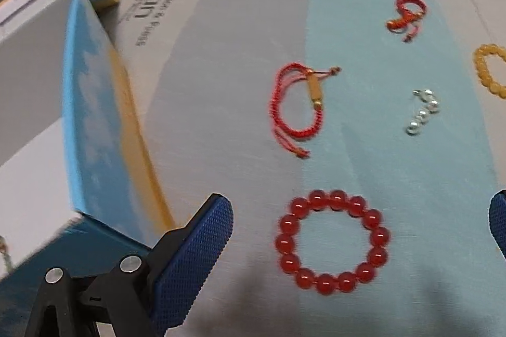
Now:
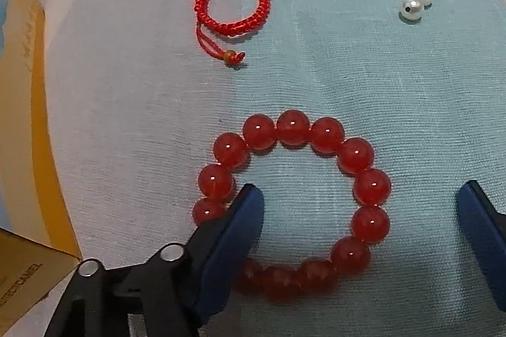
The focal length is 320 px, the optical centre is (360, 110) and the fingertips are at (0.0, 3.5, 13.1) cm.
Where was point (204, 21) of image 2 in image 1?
[279, 123]
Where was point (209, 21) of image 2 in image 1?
[282, 124]
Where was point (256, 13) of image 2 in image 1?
[314, 124]
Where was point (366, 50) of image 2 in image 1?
[384, 155]
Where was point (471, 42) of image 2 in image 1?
[451, 150]
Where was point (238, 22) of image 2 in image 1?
[303, 130]
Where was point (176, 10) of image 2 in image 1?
[255, 107]
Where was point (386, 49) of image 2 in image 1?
[396, 154]
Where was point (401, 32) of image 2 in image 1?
[406, 142]
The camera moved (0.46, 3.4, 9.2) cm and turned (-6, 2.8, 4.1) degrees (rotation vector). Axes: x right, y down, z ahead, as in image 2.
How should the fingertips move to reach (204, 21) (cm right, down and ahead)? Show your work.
Match in image 1: (279, 123)
Lens distortion: too large to triangulate
Estimated depth ≈ 13.9 cm
Right of the camera ≈ -7.6 cm
Down from the camera ≈ -4.4 cm
Offset = (right, down, depth) − fingertips = (-7.6, -4.4, 13.9) − (0.0, 3.5, 13.1) = (-7.6, -7.9, 0.8) cm
Would the fingertips close on that exact spot? no
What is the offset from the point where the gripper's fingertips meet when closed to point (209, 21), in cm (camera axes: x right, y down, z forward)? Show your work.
Match in image 1: (282, 124)
Lens distortion: too large to triangulate
Estimated depth ≈ 13.8 cm
Right of the camera ≈ -7.2 cm
Down from the camera ≈ -4.3 cm
Offset = (right, down, depth) − fingertips = (-7.2, -4.3, 13.8) − (0.0, 3.5, 13.1) = (-7.2, -7.8, 0.7) cm
Would the fingertips close on that exact spot? no
